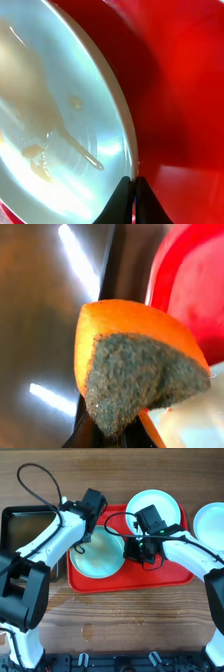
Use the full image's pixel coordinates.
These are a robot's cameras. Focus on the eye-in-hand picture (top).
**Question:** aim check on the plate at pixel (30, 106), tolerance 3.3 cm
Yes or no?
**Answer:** no

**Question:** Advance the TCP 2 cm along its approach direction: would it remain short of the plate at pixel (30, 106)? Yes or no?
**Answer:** yes

